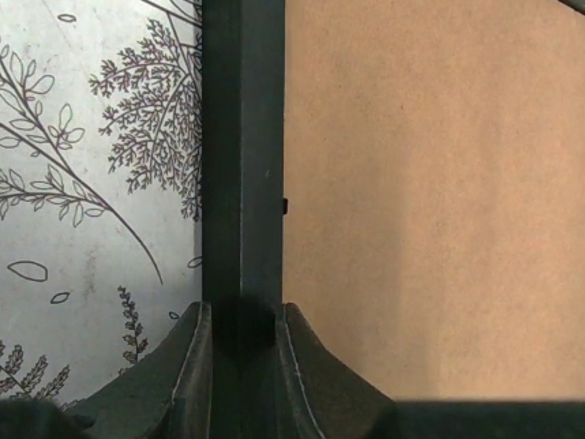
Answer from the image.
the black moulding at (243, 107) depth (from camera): 0.144m
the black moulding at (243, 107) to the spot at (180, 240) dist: 0.037m
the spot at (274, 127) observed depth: 0.152m
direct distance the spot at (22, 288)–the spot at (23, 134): 0.032m
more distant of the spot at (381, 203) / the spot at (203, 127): the spot at (381, 203)
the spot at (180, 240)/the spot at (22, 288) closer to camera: the spot at (22, 288)
